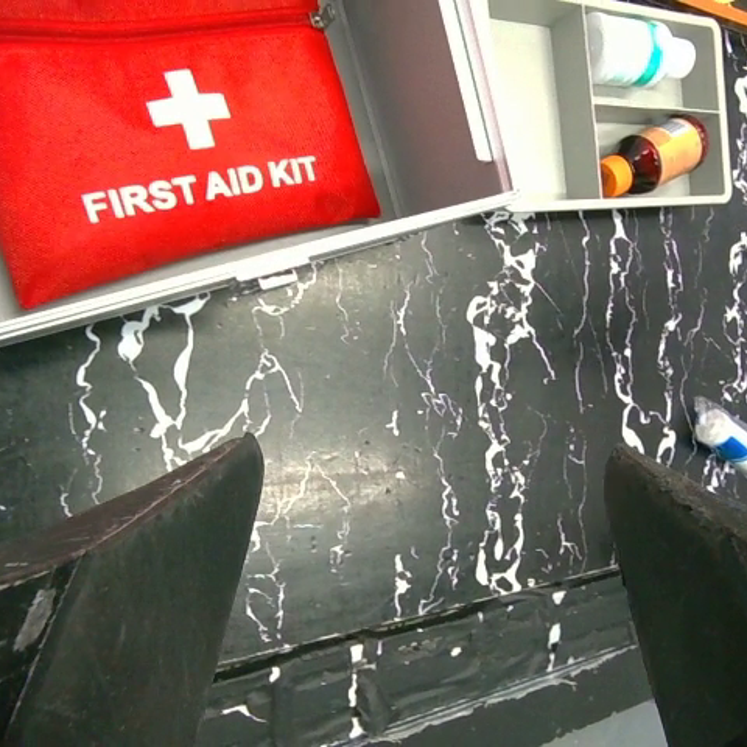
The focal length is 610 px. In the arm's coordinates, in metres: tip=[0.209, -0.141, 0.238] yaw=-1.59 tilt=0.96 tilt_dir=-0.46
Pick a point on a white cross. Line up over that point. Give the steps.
White cross: pixel (190, 109)
Where the gripper would land: (229, 400)
Gap right in the picture ≈ -0.026 m
Gap up in the picture ≈ 0.142 m
Picture right, in the arm's axes = (cos(yaw), sin(yaw)) = (cos(-1.59), sin(-1.59)) = (-0.019, -1.000)
Picture up, in the arm's axes = (-sin(yaw), cos(yaw)) = (1.000, -0.019)
Move = gap right * picture right + gap up * picture up = -0.026 * (-0.019, -1.000) + 0.142 * (1.000, -0.019) = (0.142, 0.023) m
Goal = tip + move = (0.209, -0.141) + (0.142, 0.023) = (0.351, -0.118) m
Length of the move = sqrt(0.142^2 + 0.023^2) = 0.144 m
Lined up before moving (within 0.02 m)? 0.144 >= 0.02, so no
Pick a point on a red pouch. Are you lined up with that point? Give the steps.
Red pouch: pixel (134, 136)
Where the gripper would land: (229, 400)
Gap right in the picture ≈ -0.050 m
Gap up in the picture ≈ 0.125 m
Picture right, in the arm's axes = (cos(yaw), sin(yaw)) = (cos(-1.59), sin(-1.59)) = (-0.019, -1.000)
Picture up, in the arm's axes = (-sin(yaw), cos(yaw)) = (1.000, -0.019)
Move = gap right * picture right + gap up * picture up = -0.050 * (-0.019, -1.000) + 0.125 * (1.000, -0.019) = (0.126, 0.048) m
Goal = tip + move = (0.209, -0.141) + (0.126, 0.048) = (0.335, -0.093) m
Length of the move = sqrt(0.126^2 + 0.048^2) = 0.135 m
Lined up (within 0.02 m)? 0.135 >= 0.02, so no
